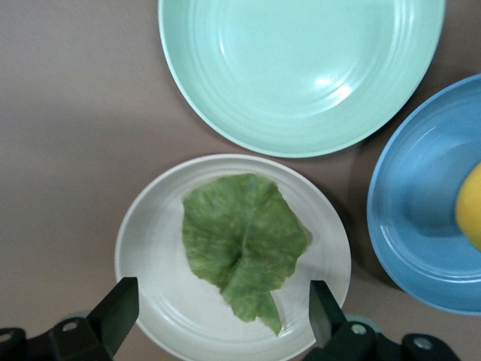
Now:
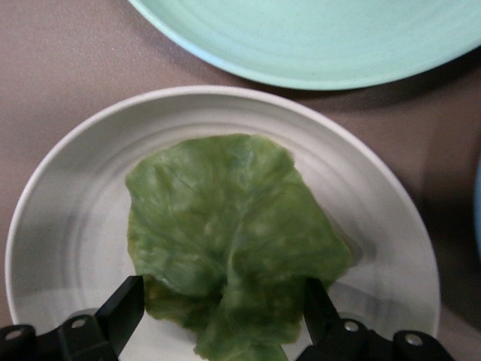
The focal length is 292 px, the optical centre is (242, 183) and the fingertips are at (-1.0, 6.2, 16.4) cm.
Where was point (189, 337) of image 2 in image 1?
[217, 290]
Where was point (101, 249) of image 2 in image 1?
[164, 239]
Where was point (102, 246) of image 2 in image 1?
[165, 237]
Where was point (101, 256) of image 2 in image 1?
[164, 243]
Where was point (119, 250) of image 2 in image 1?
[175, 239]
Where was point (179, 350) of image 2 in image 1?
[211, 298]
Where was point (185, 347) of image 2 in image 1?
[214, 297]
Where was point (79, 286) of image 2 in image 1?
[149, 259]
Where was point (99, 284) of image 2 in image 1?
[161, 259]
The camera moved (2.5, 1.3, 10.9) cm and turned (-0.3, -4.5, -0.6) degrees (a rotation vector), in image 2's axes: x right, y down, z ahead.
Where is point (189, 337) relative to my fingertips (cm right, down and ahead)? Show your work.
Match in image 1: (217, 290)
Lens distortion: small
Corrected for the turn = (217, 290) rotated by (0.3, 4.5, 0.6) degrees = (239, 288)
Parallax in x = 239 − 189 = 50 px
Pixels from centre = 239 − 242 = -3 px
Depth = (focal length × move right − pixels from centre × move ahead) / parallax = (292 × 2.5 − (-3) × 10.9) / 50 = (730 − (-32.7)) / 50 = 762.7 / 50 = 15.3 cm
Right of the camera = (x − centre x) × depth / focal length = (189 − 242) × 15.3 / 292 = -2.8 cm
Down from the camera = (y − centre y) × depth / focal length = (337 − 183) × 15.3 / 292 = 8.1 cm
Offset = (right, down, depth) − fingertips = (-2.8, 8.1, 15.3) − (-1.0, 6.2, 16.4) = (-1.8, 1.9, -1.1) cm
Between the fingers? maybe
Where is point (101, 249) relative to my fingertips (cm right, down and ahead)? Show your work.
Match in image 1: (164, 239)
Lens distortion: small
Corrected for the turn = (164, 239) rotated by (0.3, 4.5, 0.6) degrees = (188, 236)
Parallax in x = 188 − 101 = 87 px
Pixels from centre = 188 − 242 = -54 px
Depth = (focal length × move right − pixels from centre × move ahead) / parallax = (292 × 2.5 − (-54) × 10.9) / 87 = (730 − (-588.6)) / 87 = 1318.6 / 87 = 15.2 cm
Right of the camera = (x − centre x) × depth / focal length = (101 − 242) × 15.2 / 292 = -7.3 cm
Down from the camera = (y − centre y) × depth / focal length = (249 − 183) × 15.2 / 292 = 3.4 cm
Offset = (right, down, depth) − fingertips = (-7.3, 3.4, 15.2) − (-1.0, 6.2, 16.4) = (-6.3, -2.8, -1.2) cm
Between the fingers? no
